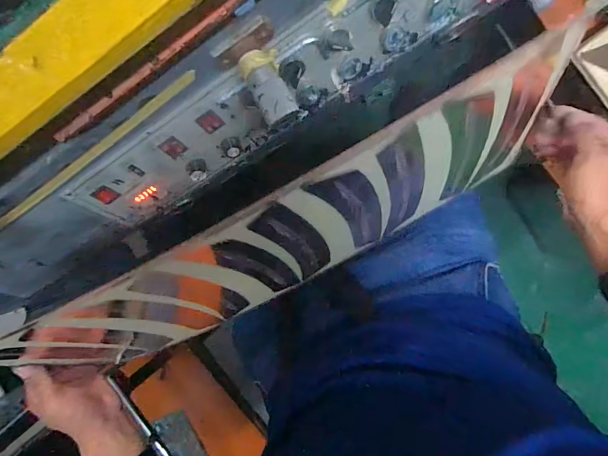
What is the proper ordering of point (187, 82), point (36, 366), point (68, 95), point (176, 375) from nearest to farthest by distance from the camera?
1. point (68, 95)
2. point (187, 82)
3. point (36, 366)
4. point (176, 375)

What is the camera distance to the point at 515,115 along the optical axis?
37.2 cm

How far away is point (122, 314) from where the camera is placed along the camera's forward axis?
54.0 cm

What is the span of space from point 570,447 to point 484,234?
275 mm

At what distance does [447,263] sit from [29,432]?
2.702ft

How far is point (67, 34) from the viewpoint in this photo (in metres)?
0.222

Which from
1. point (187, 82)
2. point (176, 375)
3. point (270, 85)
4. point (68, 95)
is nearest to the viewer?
point (68, 95)

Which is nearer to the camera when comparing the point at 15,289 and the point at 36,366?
the point at 36,366

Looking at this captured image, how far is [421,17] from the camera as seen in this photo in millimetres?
453

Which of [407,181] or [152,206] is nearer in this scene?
[407,181]

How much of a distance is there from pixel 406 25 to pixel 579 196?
0.270 metres

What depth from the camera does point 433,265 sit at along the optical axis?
498 mm

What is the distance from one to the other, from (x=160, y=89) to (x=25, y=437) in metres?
0.745

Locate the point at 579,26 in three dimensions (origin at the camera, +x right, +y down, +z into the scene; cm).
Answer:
(39.5, -28.9, 56.4)

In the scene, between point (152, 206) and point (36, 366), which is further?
point (152, 206)

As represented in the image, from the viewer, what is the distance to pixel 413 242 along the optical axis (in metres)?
0.521

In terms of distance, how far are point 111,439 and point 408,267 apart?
0.425 meters

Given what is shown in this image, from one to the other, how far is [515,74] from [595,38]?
0.360 metres

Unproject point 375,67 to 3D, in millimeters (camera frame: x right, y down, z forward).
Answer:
(89, -203, 491)

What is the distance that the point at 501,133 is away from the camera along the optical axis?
1.308ft

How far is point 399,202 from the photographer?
1.412ft

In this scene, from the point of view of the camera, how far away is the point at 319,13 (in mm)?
412

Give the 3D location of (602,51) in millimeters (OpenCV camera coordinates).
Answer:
(405, -240, 536)
